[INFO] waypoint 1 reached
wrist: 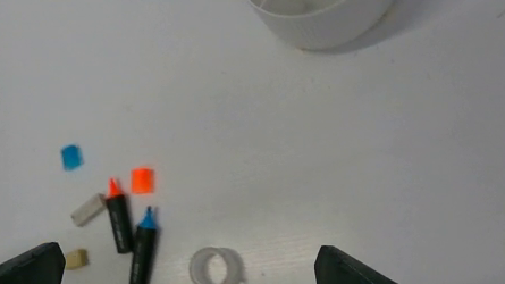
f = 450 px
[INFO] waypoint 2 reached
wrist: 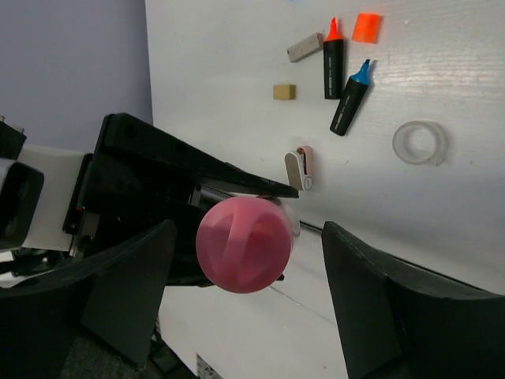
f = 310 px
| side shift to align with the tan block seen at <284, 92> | right by 4.1 centimeters |
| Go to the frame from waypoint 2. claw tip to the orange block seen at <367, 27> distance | 32.5 centimeters |
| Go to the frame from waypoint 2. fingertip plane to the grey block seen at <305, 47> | 34.0 centimeters |
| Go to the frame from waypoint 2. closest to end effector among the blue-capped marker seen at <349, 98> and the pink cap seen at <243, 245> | the pink cap |
